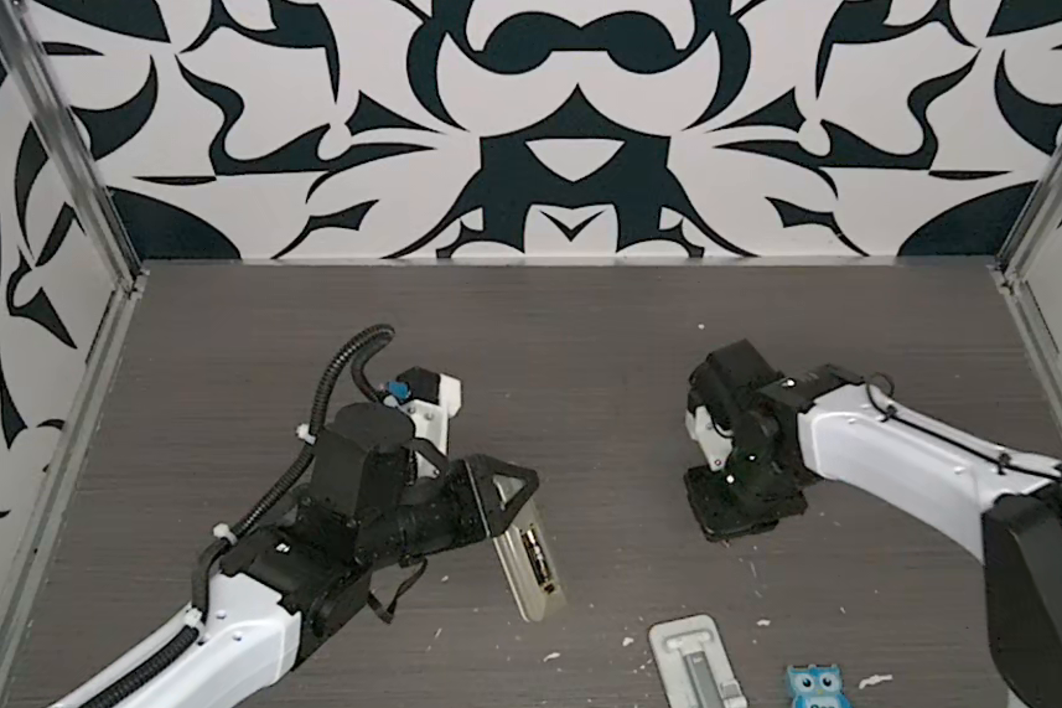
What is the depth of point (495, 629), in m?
0.918
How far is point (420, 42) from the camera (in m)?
1.034
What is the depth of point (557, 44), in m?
1.030
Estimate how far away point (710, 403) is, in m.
0.805
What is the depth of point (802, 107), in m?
1.108
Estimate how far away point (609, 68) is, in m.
1.066
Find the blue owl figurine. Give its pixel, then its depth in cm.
(820, 707), 85.3 cm
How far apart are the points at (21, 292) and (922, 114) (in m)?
1.054
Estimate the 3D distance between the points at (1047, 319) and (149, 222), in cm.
117.0
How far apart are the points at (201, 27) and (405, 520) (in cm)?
63.9
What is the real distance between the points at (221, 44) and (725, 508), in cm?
72.8
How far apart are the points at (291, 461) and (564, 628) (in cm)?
38.8
